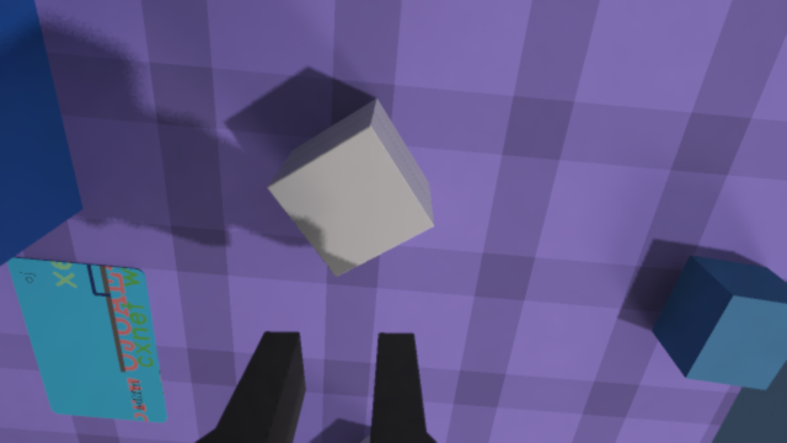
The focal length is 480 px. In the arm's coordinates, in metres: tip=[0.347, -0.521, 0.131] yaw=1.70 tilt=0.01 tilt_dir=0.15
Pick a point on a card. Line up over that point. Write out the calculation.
Card: pixel (91, 337)
Where the gripper would land: (358, 257)
Gap right in the image ≈ -0.116 m
Gap up in the image ≈ -0.041 m
Image right, in the arm's axes = (cos(yaw), sin(yaw)) = (cos(1.70), sin(1.70)) = (-0.129, 0.992)
Image up, in the arm's axes = (-sin(yaw), cos(yaw)) = (-0.992, -0.129)
Move = gap right × image right + gap up × image up = -0.116 × (-0.129, 0.992) + (-0.041) × (-0.992, -0.129) = (0.056, -0.110) m
Goal = tip + move = (0.347, -0.521) + (0.056, -0.110) = (0.403, -0.631) m
Length of the move = √(0.056² + (-0.110)²) = 0.123 m
Lined up before the move (within 0.02 m)? 0.123 ≥ 0.02, so no
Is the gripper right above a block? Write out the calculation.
Block: pixel (354, 190)
Where the gripper would land: (358, 257)
Gap right in the image ≈ 0.004 m
Gap up in the image ≈ 0.043 m
Image right, in the arm's axes = (cos(yaw), sin(yaw)) = (cos(1.70), sin(1.70)) = (-0.129, 0.992)
Image up, in the arm's axes = (-sin(yaw), cos(yaw)) = (-0.992, -0.129)
Move = gap right × image right + gap up × image up = 0.004 × (-0.129, 0.992) + 0.043 × (-0.992, -0.129) = (-0.043, -0.002) m
Goal = tip + move = (0.347, -0.521) + (-0.043, -0.002) = (0.304, -0.523) m
Length of the move = √((-0.043)² + (-0.002)²) = 0.043 m
Lined up (within 0.02 m)? 0.043 ≥ 0.02, so no
